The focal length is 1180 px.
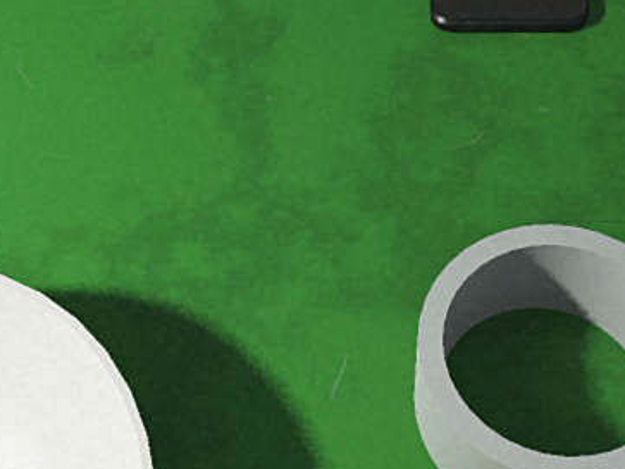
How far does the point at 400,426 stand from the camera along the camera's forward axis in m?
0.435

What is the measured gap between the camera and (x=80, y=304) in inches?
18.35

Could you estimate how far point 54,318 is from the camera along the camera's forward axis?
0.405 metres

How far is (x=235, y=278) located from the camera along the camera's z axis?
18.46 inches

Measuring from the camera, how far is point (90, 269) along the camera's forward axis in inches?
18.65

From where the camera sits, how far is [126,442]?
39.3 cm

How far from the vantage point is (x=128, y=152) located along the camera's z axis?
0.502m

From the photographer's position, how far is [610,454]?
377 mm

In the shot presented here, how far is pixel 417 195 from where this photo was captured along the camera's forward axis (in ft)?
1.590
